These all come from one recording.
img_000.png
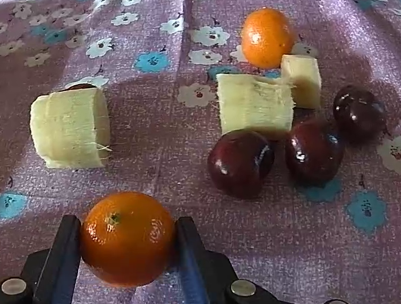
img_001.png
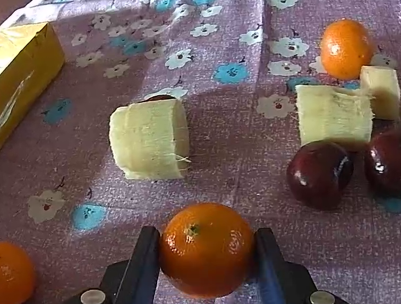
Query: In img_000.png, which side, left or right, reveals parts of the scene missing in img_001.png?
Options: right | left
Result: right
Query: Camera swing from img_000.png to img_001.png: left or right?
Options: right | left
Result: left
